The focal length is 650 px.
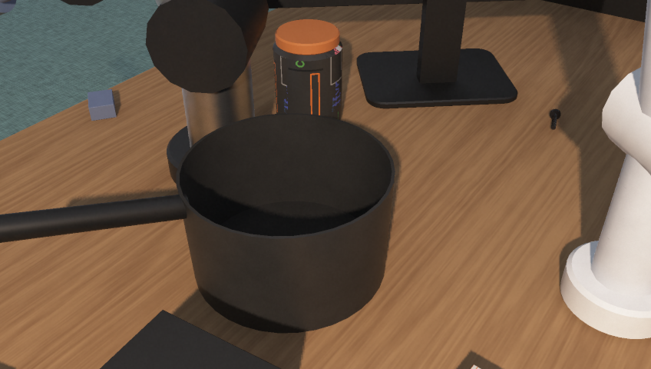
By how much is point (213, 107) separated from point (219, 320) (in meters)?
0.237

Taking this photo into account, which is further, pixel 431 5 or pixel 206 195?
pixel 431 5

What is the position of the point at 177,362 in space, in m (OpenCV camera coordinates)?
(-0.103, 0.124, 0.458)

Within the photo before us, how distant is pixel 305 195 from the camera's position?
0.738 metres

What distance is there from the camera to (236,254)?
1.781ft

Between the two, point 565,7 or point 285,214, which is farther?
point 565,7

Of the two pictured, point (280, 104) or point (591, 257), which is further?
point (280, 104)

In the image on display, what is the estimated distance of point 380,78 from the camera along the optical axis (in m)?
0.975

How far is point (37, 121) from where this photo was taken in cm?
236.9

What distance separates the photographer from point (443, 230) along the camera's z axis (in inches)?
27.86

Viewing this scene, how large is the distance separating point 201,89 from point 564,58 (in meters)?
0.643

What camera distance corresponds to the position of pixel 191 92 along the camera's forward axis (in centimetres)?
71.1

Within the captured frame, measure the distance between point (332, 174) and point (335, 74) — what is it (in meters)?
0.176

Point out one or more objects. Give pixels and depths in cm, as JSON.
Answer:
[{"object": "bolt", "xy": [554, 117], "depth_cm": 88.2}, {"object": "jar", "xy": [308, 68], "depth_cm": 80.7}, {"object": "monitor", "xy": [435, 61], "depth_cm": 94.4}, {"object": "pot", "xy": [266, 198], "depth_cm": 73.5}]

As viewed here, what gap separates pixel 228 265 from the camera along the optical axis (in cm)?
55.6

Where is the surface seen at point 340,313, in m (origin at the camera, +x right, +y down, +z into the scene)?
(0.014, 0.117, 0.596)

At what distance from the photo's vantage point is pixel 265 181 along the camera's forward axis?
722 millimetres

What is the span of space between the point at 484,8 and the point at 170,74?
751mm
